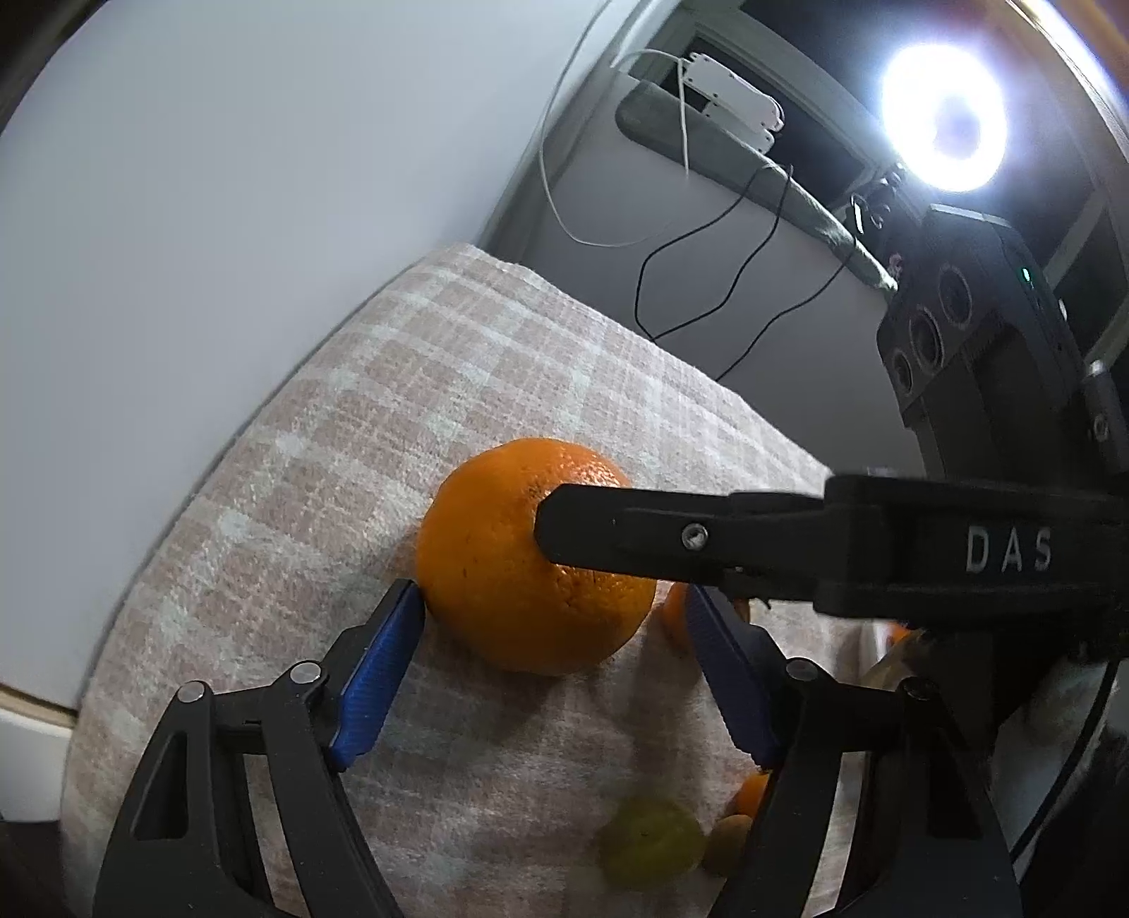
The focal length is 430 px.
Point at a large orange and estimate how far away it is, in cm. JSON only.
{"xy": [494, 565], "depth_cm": 10.0}
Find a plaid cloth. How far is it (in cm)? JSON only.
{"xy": [494, 368], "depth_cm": 21.0}
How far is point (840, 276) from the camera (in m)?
0.45
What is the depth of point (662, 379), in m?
0.28
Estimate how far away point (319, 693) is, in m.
0.07
